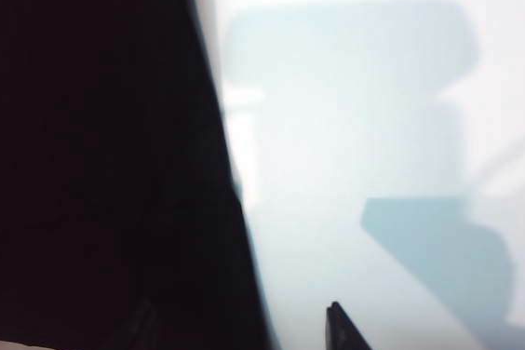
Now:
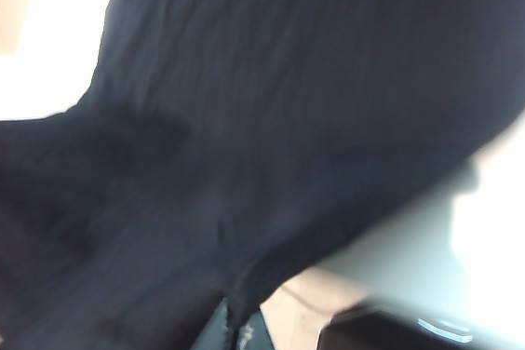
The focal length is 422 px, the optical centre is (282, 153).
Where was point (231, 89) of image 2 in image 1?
out of view
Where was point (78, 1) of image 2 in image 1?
out of view
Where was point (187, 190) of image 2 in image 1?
out of view
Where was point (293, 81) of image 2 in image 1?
out of view
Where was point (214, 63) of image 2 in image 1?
out of view
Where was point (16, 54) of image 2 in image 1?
out of view
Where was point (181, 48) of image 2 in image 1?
out of view
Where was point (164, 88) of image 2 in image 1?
out of view
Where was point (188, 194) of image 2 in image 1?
out of view
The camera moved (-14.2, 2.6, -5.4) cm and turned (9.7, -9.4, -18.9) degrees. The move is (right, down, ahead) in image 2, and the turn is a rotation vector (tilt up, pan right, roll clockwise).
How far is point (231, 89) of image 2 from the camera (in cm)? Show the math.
Match in image 1: out of view, so can't triangulate
Depth ≈ 35.9 cm
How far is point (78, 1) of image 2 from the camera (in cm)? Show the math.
Match in image 1: out of view, so can't triangulate
Depth ≈ 62.1 cm
